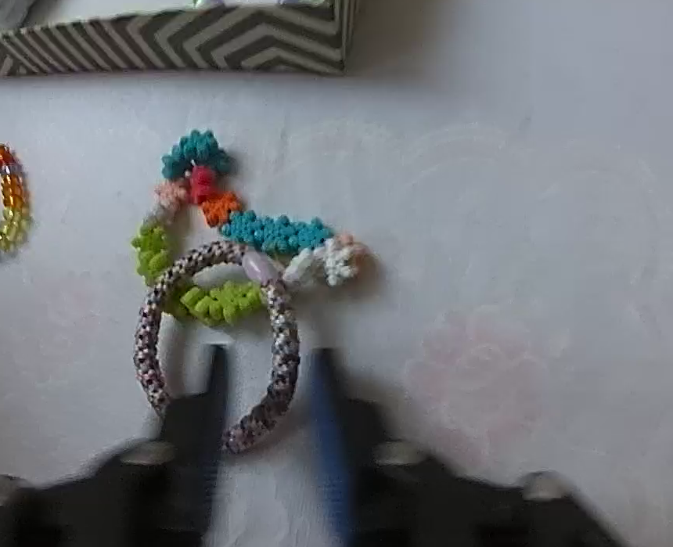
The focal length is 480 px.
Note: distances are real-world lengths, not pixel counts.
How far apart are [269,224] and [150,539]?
0.336 ft

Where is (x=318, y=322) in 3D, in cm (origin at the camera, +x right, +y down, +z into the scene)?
(-0.5, 1.4, 14.2)

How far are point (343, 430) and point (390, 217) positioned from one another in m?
0.078

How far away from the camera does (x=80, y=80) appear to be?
0.200 metres

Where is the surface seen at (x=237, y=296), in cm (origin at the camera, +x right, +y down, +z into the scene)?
(-2.9, 0.7, 13.8)

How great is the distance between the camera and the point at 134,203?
0.168 m

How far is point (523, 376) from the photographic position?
12.8 cm

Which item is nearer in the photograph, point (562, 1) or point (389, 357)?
point (389, 357)

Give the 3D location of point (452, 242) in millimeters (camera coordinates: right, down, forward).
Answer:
(36, -9, 144)

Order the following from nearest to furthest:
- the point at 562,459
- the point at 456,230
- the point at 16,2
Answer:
the point at 562,459 < the point at 456,230 < the point at 16,2

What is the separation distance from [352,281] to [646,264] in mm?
97

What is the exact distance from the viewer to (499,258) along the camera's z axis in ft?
0.460

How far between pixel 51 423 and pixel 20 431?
17 millimetres

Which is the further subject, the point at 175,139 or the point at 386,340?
the point at 175,139

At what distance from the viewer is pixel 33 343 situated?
0.155 meters

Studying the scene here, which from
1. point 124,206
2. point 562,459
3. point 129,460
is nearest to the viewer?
point 129,460

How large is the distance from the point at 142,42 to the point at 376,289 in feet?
0.449

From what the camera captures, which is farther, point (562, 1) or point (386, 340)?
point (562, 1)

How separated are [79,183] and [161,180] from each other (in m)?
0.042

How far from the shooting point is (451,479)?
7.8cm

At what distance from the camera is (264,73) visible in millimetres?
179

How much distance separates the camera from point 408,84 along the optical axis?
166mm

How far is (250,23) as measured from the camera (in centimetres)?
15.0
